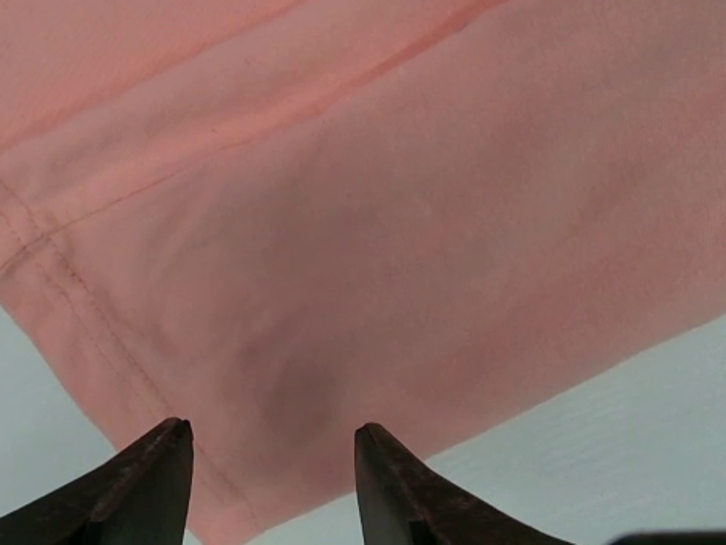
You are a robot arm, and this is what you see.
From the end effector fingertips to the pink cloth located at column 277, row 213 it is 5.4cm.
